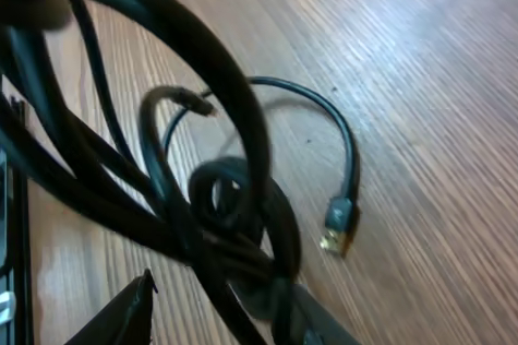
1. How far away along the pointing direction is the plug near (342,211) from the gripper fingertips (cm)? Tell me briefly.
Still 10.6cm.
2. Is the tool tip left of the plug near (342,211)? Return a boolean.
true
